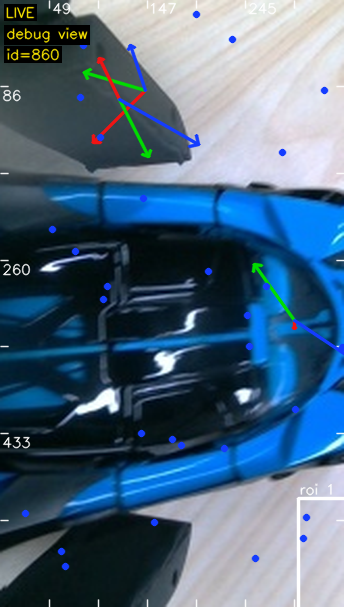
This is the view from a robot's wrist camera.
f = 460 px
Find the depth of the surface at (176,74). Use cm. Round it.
12

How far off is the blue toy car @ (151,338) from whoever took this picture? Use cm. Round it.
7

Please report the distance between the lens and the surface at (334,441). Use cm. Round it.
9

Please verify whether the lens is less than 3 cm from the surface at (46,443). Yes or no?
no

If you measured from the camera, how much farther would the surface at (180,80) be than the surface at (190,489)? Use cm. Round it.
4

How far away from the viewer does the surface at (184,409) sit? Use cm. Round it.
7

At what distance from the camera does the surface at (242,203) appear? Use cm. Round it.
8

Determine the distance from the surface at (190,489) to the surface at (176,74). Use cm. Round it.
10

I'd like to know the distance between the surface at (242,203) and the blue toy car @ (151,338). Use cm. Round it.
3

